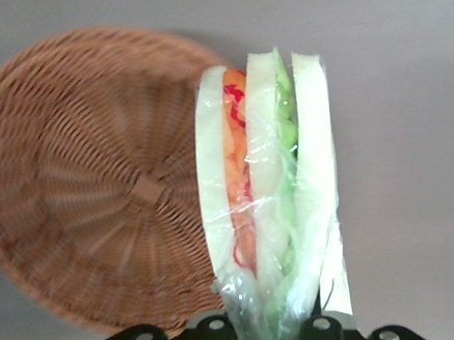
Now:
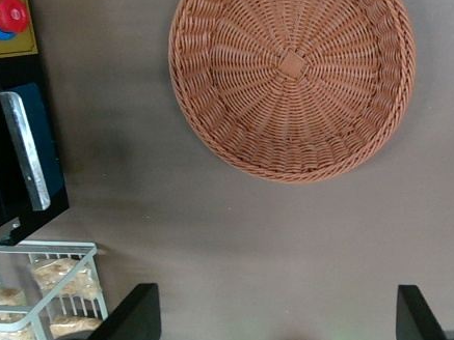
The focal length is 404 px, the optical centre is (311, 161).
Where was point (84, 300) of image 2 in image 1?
out of view
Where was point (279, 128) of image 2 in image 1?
[146, 264]
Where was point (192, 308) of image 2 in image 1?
out of view
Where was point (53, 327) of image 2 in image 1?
out of view
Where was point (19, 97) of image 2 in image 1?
out of view
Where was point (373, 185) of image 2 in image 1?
hidden
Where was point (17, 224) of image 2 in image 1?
out of view
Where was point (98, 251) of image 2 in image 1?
out of view
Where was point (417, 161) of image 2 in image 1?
hidden
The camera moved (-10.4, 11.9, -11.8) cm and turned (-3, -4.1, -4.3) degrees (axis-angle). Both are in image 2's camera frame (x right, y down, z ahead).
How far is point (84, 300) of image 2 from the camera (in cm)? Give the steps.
Match in image 1: out of view, so can't triangulate
Estimated depth ≈ 69.9 cm
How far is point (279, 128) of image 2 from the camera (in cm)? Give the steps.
Match in image 1: (146, 264)
Lens distortion: small
Without the rotation = (146, 264) rotated by (3, 4.1, 4.3) degrees = (174, 228)
Disparity in x = 174 - 279 = -105 px
Pixels from centre = 174 - 311 = -137 px
Depth = (focal length · move right - pixels from centre · move ahead) / disparity = (404 · (-10.4) - (-137) · (-11.8)) / (-105) = (-4201.6 - 1616.6) / (-105) = -5818.2 / (-105) = 55.4 cm
